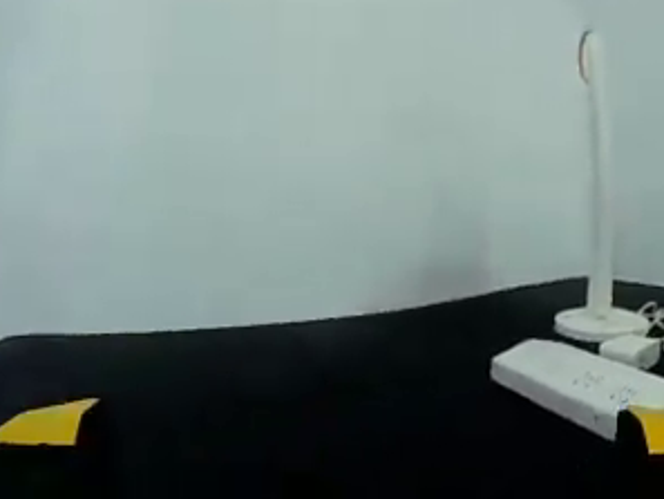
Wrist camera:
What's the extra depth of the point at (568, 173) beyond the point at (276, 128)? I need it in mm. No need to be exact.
309
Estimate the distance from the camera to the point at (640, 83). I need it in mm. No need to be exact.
860
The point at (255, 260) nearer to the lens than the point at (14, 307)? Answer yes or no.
No.
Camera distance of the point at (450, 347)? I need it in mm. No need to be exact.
562
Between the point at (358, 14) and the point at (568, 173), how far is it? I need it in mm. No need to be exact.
619
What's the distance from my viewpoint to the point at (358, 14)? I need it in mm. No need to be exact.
718
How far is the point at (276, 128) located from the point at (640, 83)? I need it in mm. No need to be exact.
827
